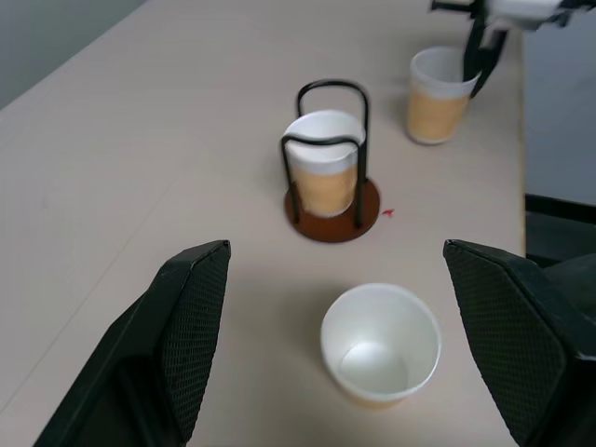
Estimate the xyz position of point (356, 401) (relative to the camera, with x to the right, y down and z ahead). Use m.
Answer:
(0.042, 0.128, 0.266)

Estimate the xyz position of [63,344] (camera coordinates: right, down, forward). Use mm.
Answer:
(-216, 109, 335)

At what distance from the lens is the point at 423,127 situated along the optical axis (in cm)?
42.7

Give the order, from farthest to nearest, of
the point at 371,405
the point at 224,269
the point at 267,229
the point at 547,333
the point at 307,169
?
1. the point at 267,229
2. the point at 307,169
3. the point at 371,405
4. the point at 224,269
5. the point at 547,333

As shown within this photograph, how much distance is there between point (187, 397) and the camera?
0.230 ft

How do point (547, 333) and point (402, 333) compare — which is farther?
point (402, 333)

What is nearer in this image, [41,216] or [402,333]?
[402,333]

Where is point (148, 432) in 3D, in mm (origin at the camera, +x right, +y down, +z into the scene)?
(-26, 35, 62)

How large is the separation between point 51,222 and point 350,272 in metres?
0.357

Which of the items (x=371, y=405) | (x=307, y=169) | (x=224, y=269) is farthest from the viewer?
(x=307, y=169)

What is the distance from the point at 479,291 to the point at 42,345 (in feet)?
1.275

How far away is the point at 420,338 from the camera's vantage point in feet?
0.799

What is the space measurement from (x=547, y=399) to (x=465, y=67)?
407 mm

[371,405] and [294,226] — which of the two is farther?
[294,226]

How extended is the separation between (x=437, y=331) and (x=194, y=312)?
18.3 centimetres

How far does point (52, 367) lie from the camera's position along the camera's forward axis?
0.323 metres

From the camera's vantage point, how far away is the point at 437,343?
21.8 cm

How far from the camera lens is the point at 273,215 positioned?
398 mm

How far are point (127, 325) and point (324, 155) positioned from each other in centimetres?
26.4

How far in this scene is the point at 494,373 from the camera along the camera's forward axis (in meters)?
0.078

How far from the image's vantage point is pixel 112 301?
0.357 m

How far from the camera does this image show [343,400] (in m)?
0.282

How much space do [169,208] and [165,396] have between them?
1.264 ft
